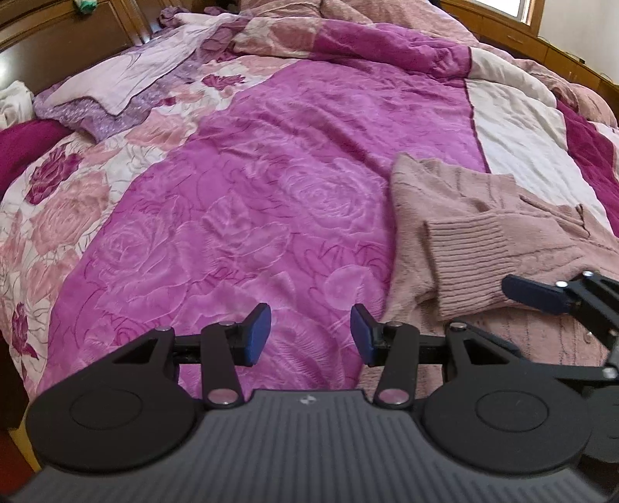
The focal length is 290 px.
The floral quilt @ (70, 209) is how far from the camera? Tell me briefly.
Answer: It's 25.0 centimeters away.
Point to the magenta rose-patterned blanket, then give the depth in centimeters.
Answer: (271, 186), 28.2 centimeters
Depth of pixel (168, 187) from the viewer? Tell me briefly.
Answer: The camera is 27.6 centimeters from pixel (168, 187).
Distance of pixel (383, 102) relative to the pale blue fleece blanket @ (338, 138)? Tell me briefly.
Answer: I don't see a pale blue fleece blanket.
